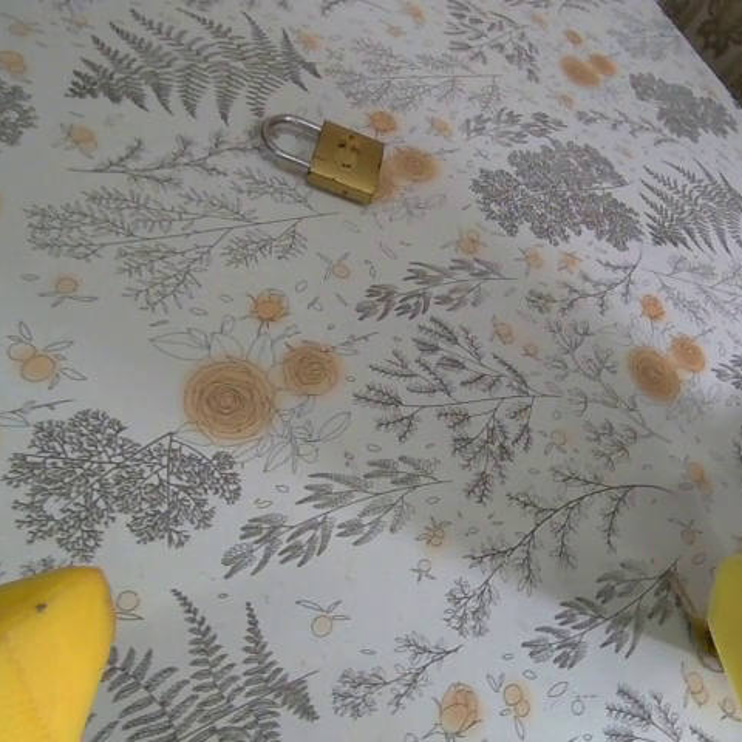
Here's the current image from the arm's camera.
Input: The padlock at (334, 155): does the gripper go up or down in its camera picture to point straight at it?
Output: Shift up, then it points at the padlock at (334, 155).
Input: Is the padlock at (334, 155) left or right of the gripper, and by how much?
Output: 0.040 m to the left to line up with the padlock at (334, 155).
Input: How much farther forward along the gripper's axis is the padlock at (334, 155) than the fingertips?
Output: 0.296 m more.
